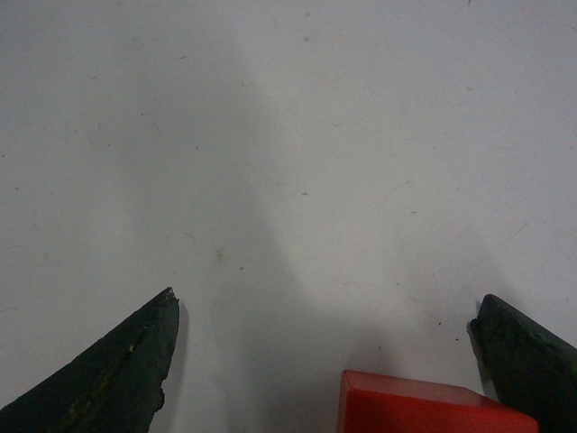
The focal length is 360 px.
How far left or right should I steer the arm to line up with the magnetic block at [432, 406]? Right by 0.7 in.
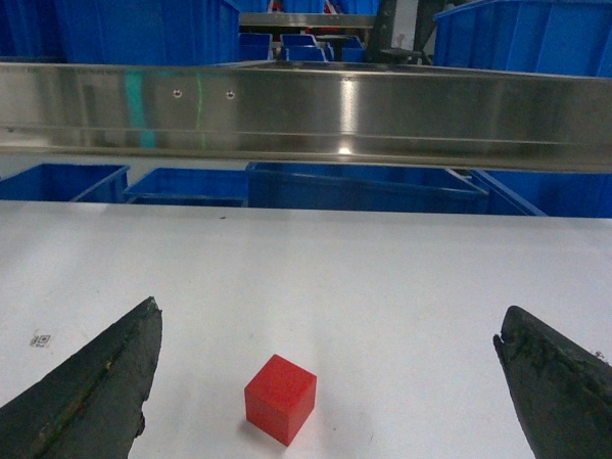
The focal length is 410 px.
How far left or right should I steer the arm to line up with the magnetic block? Left by 0.7 in.
